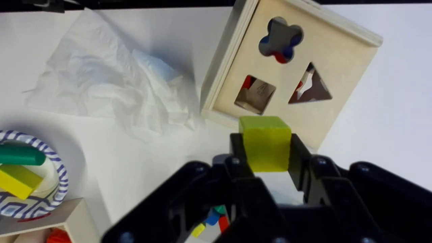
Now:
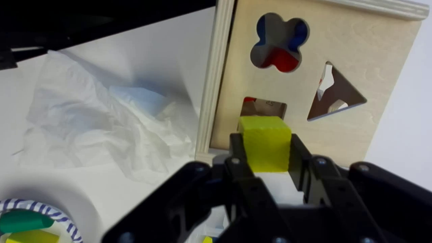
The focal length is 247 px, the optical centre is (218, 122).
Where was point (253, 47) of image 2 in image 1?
[262, 39]
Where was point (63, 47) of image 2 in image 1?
[99, 8]
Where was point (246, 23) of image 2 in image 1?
[262, 20]
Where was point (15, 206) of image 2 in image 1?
[16, 138]
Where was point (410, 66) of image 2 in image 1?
[371, 92]
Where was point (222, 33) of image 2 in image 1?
[244, 22]
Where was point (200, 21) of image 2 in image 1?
[218, 16]
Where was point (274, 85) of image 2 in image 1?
[270, 70]
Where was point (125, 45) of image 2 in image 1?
[151, 19]
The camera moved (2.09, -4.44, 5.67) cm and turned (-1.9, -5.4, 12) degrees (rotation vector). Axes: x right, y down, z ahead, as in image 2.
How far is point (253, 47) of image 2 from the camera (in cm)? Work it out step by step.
In image 1: (262, 39)
Lens distortion: small
Without the rotation = (262, 39) rotated by (1.9, 5.4, -12) degrees = (267, 18)
Shift in y = 18 - 47 = -29 px
Pixels from centre = 18 - 122 = -104 px
Depth = (focal length * move down - pixels from centre * move ahead) / shift = (247 * (-4.44) - (-104) * 5.67) / (-29) = (-1096.68 - (-589.68)) / (-29) = -507 / (-29) = 17.5 cm
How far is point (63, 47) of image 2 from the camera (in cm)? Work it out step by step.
In image 1: (99, 8)
Lens distortion: small
Without the rotation = (99, 8) rotated by (1.9, 5.4, -12) degrees = (104, 27)
Shift in x = 104 - 63 = 41 px
Pixels from centre = 104 - 218 = -114 px
Depth = (focal length * move right - pixels from centre * move ahead) / shift = (247 * 2.09 - (-114) * 5.67) / 41 = (516.23 - (-646.38)) / 41 = 1162.61 / 41 = 28.4 cm
